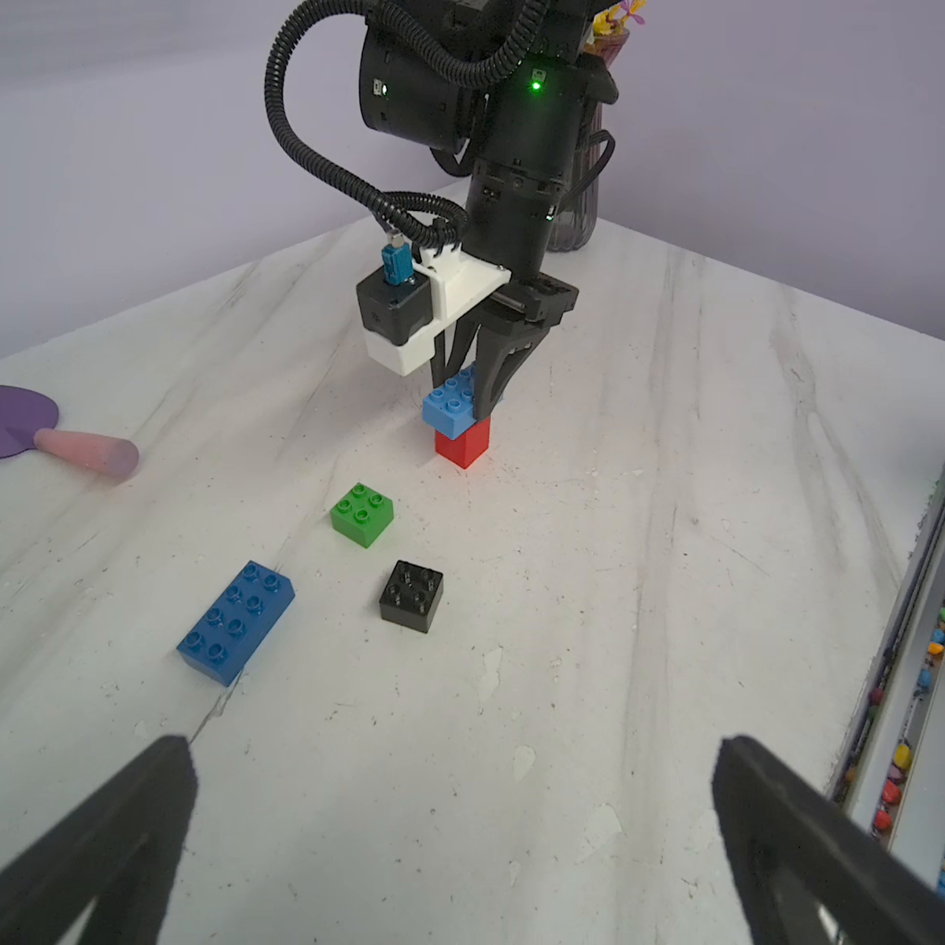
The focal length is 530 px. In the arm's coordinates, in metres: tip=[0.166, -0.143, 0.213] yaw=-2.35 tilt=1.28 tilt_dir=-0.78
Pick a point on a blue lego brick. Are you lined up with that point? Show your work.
Blue lego brick: pixel (224, 638)
Going straight down, the gripper lands at: (461, 942)
Error right in the image ~ -0.139 m
Error up in the image ~ 0.127 m
Image right, in the arm's axes = (cos(yaw), sin(yaw)) = (cos(-2.35), sin(-2.35)) = (-0.703, -0.711)
Image up, in the arm's axes = (-sin(yaw), cos(yaw)) = (0.711, -0.703)
Move = error right * image right + error up * image up = -0.139 * (-0.703, -0.711) + 0.127 * (0.711, -0.703) = (0.188, 0.010) m
Target = tip + move = (0.166, -0.143) + (0.188, 0.010) = (0.354, -0.133) m
Length of the move = sqrt(0.188**2 + 0.010**2) = 0.188 m
Lined up (within 0.02 m)? 0.188 >= 0.02, so no
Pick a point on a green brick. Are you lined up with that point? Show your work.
Green brick: pixel (361, 516)
Going straight down, the gripper lands at: (461, 942)
Error right in the image ~ -0.072 m
Error up in the image ~ 0.213 m
Image right, in the arm's axes = (cos(yaw), sin(yaw)) = (cos(-2.35), sin(-2.35)) = (-0.703, -0.711)
Image up, in the arm's axes = (-sin(yaw), cos(yaw)) = (0.711, -0.703)
Move = error right * image right + error up * image up = -0.072 * (-0.703, -0.711) + 0.213 * (0.711, -0.703) = (0.202, -0.099) m
Target = tip + move = (0.166, -0.143) + (0.202, -0.099) = (0.368, -0.242) m
Length of the move = sqrt(0.202**2 + (-0.099)**2) = 0.225 m
Lined up (within 0.02 m)? 0.225 >= 0.02, so no
